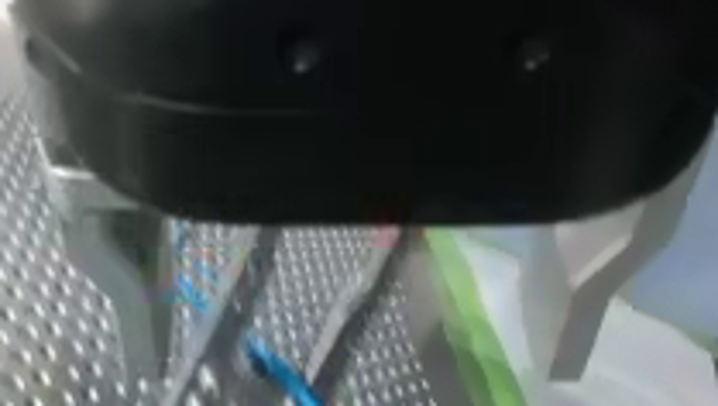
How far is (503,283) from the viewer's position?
81.3 centimetres

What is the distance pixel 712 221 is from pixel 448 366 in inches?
25.79

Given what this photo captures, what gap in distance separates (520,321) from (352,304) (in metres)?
0.546

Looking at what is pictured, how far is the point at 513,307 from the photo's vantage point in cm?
76.6

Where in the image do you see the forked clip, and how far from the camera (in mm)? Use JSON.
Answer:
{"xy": [242, 380], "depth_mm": 215}

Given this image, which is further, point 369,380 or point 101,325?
point 369,380

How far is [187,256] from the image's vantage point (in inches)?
22.47

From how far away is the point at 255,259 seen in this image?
0.210m

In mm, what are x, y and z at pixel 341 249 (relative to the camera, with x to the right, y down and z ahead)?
(-12, 31, 708)

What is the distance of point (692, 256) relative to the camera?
1.096 m

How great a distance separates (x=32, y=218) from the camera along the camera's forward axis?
1.723ft

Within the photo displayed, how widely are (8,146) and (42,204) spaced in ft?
0.228

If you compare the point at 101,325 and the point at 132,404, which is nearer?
the point at 132,404

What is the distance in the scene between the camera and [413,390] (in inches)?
21.76

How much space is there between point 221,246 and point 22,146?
13.2cm

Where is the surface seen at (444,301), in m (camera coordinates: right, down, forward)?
(0.058, 0.066, 0.707)

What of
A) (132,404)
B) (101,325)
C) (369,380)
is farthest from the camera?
(369,380)

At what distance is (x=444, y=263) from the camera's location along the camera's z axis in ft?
2.569
